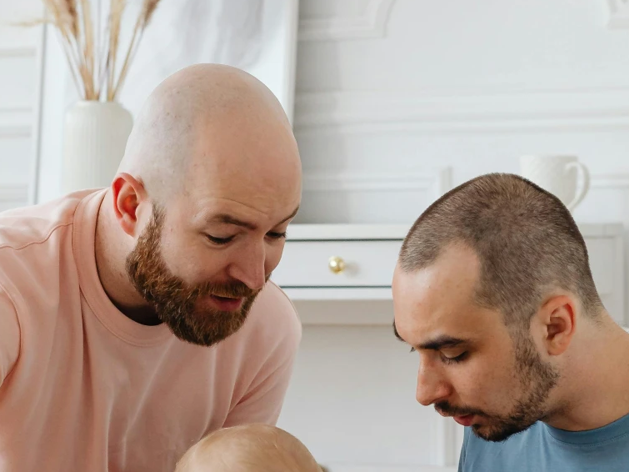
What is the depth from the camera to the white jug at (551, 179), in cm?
333.0
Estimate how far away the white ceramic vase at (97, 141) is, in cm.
353.5
